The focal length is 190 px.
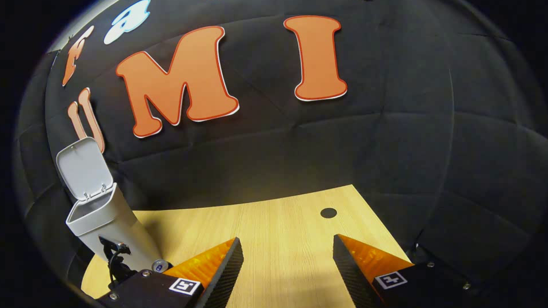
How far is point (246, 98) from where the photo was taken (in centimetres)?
56.9

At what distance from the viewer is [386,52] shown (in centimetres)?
55.9

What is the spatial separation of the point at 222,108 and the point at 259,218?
0.47 m

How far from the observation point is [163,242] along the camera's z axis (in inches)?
20.79

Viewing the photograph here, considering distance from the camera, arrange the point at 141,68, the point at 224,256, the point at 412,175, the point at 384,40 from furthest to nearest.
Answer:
the point at 412,175, the point at 384,40, the point at 141,68, the point at 224,256

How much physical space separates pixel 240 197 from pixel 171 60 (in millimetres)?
648

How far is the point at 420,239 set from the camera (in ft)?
2.60

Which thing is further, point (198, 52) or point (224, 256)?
point (198, 52)

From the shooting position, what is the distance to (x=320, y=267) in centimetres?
38.8

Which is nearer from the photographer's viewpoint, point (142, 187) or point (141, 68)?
point (141, 68)

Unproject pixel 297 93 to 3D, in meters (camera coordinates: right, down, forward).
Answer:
(0.079, -0.234, 0.590)

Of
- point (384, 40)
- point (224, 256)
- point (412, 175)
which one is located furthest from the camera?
point (412, 175)

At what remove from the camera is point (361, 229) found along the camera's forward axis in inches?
19.56

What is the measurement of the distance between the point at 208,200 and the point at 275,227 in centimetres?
30.9

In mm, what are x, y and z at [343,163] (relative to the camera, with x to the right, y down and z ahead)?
(295, 47, 734)

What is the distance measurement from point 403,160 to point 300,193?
1.823ft

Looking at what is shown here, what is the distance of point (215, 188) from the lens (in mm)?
688

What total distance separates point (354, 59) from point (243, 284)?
0.92m

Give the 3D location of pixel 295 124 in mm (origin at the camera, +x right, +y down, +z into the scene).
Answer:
(76, -118, 636)

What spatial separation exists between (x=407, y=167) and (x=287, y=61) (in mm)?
792

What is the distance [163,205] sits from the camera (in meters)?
0.68

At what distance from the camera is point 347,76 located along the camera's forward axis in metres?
0.59

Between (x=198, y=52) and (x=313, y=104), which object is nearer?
(x=198, y=52)
